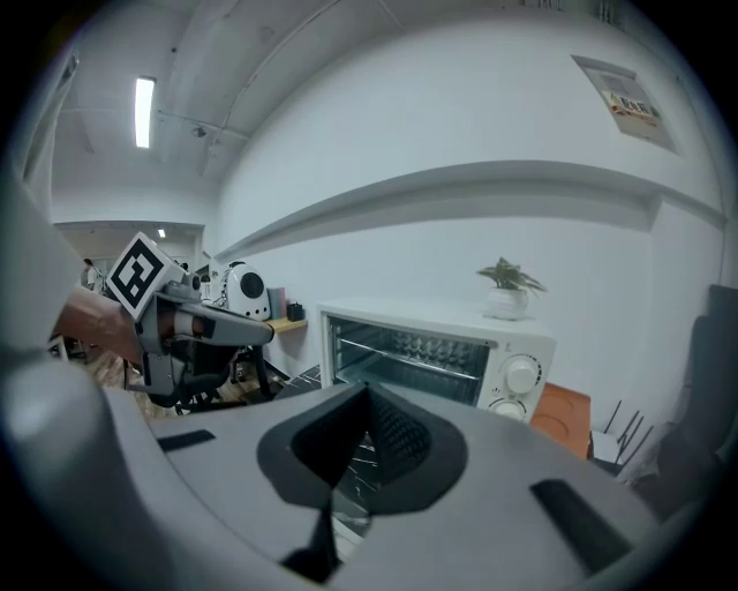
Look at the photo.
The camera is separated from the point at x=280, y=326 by 108.7 cm.
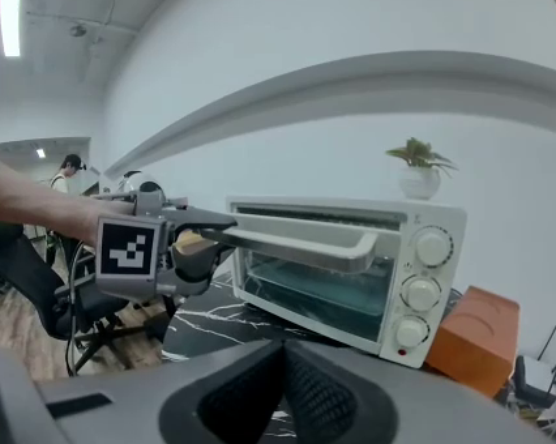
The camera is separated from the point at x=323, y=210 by 29.0 cm.
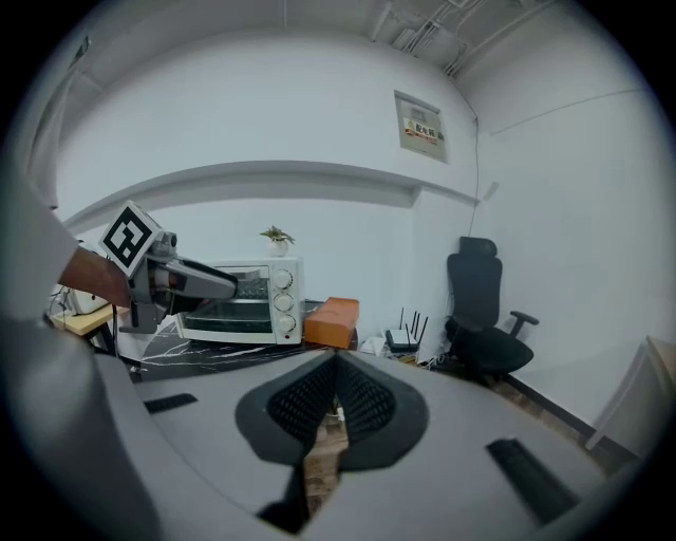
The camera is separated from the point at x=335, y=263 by 99.3 cm.
